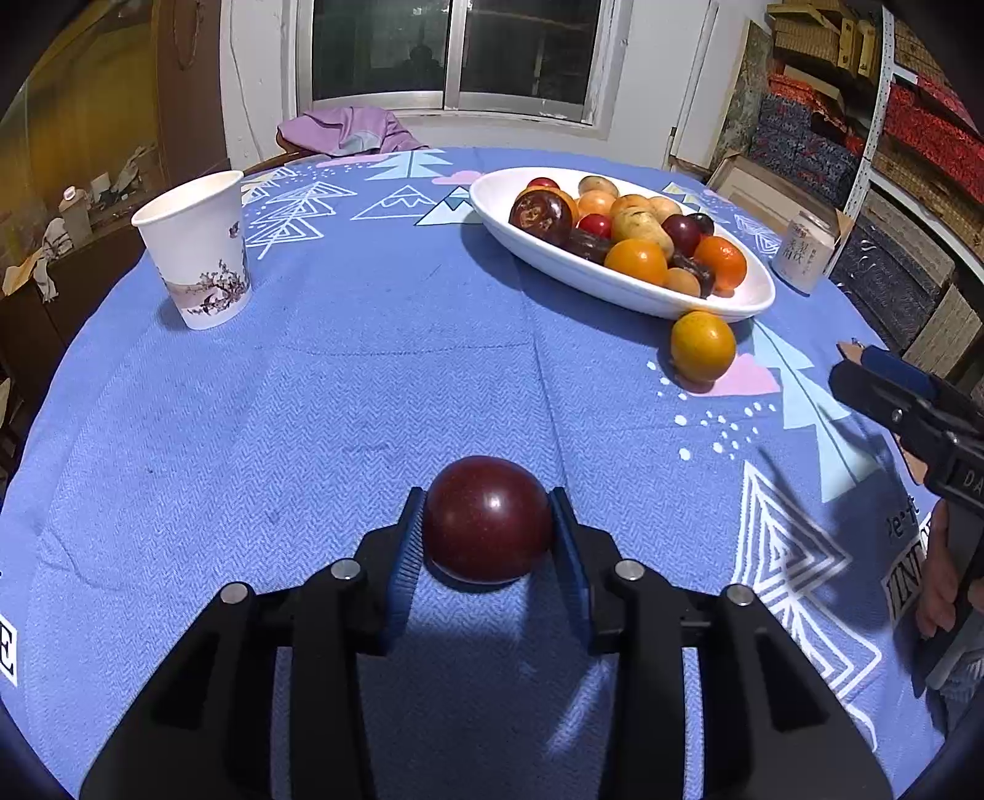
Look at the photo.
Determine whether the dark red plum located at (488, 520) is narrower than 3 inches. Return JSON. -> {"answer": true}
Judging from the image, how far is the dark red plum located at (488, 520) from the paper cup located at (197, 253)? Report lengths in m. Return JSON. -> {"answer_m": 0.198}
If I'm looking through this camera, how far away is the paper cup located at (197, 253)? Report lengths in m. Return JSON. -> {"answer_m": 0.147}
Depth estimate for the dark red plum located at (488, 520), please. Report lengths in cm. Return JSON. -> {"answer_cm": 9.6}
